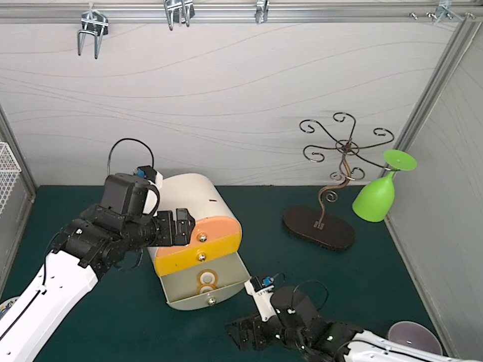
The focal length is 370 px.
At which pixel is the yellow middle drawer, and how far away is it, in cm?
(169, 263), 89.6 cm
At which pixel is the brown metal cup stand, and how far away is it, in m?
(320, 228), 1.114 m
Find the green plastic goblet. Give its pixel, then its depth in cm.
(374, 204), 88.8 cm
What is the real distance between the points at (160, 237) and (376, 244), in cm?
74.6
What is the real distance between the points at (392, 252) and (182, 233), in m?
0.754
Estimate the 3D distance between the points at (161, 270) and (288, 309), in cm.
35.6
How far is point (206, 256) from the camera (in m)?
0.905
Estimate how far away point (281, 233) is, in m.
1.145
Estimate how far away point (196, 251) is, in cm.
90.0
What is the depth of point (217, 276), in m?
0.984
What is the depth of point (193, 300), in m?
0.874
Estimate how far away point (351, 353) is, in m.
0.580
